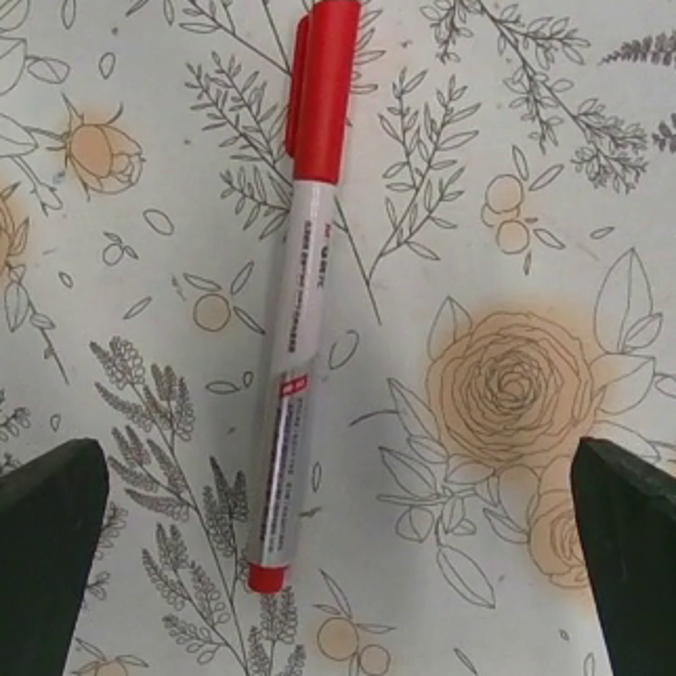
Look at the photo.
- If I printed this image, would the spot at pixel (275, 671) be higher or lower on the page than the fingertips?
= lower
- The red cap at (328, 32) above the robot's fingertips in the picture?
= yes
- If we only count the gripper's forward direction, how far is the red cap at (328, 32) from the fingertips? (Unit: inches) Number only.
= 3.7
